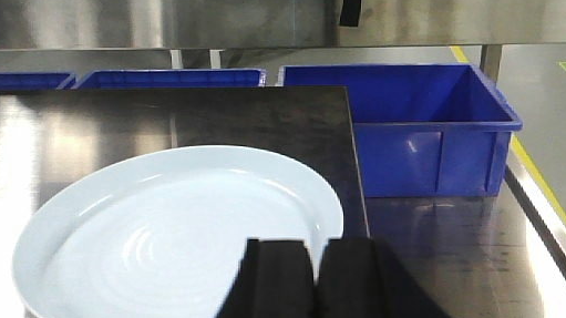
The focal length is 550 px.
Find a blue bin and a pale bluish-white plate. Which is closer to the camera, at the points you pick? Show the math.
Blue bin: pixel (435, 125), depth ≈ 107.6 cm
Pale bluish-white plate: pixel (127, 260), depth ≈ 29.6 cm
Compare the depths: 29.6 < 107.6
Closer: pale bluish-white plate
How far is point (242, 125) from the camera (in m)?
0.489
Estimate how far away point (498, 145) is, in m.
1.109
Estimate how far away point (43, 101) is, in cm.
56.4
